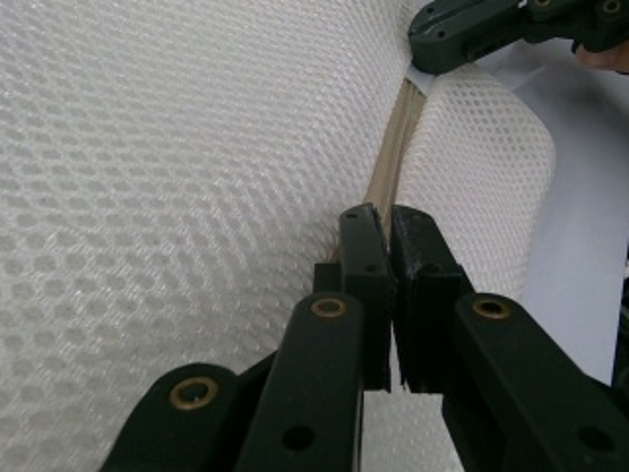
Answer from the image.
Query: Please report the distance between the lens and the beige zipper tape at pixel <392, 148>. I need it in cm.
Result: 16.1 cm
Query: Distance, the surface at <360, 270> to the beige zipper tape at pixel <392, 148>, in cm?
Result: 8.9 cm
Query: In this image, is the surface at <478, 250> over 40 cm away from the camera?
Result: no
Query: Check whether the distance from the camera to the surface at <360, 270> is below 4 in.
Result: yes
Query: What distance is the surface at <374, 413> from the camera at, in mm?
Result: 116 mm
